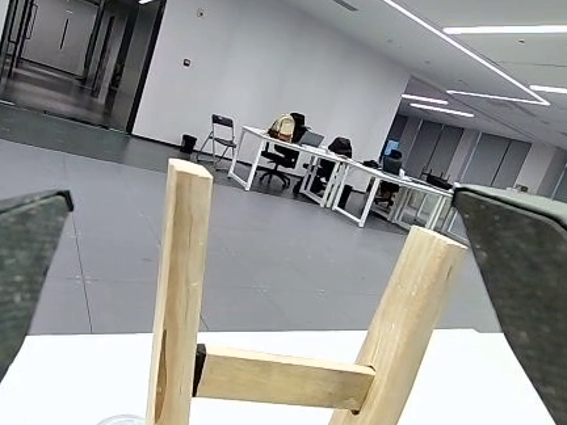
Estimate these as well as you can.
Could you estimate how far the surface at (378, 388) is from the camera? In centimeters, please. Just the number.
23.3
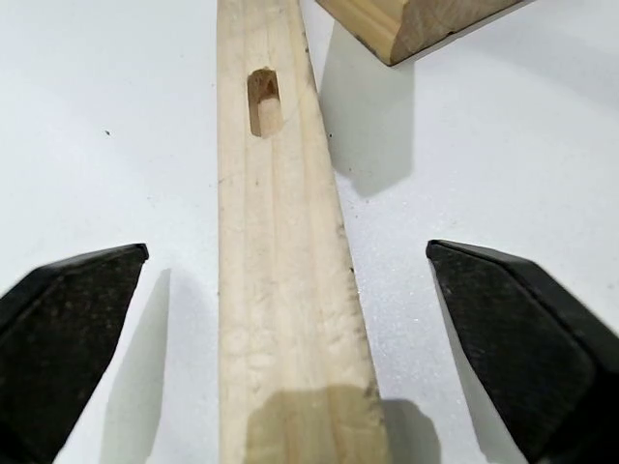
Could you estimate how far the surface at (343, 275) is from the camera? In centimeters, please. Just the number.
7.3
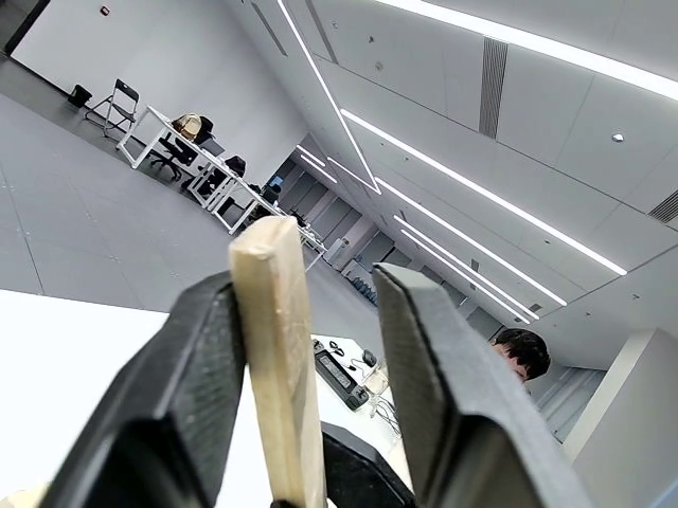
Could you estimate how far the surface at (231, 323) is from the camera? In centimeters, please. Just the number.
7.5
